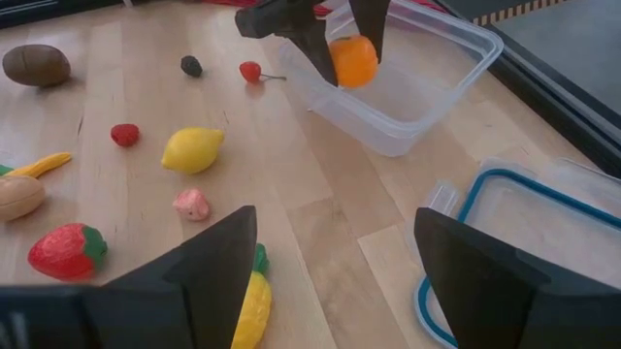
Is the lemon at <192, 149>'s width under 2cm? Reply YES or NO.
NO

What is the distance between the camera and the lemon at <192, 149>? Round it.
approximately 12in

